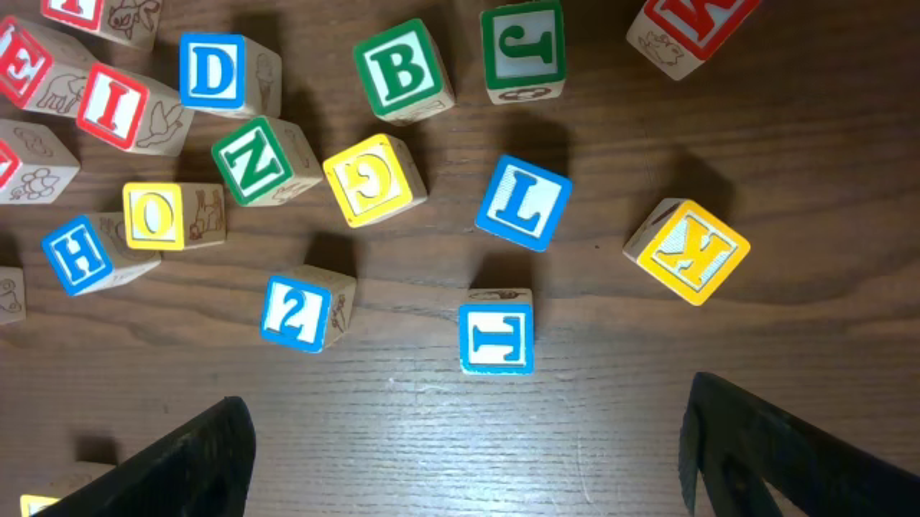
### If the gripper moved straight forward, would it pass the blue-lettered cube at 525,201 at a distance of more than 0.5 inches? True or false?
True

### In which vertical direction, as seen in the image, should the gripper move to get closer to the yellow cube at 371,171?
Up

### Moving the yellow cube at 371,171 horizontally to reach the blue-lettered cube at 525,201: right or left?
Right

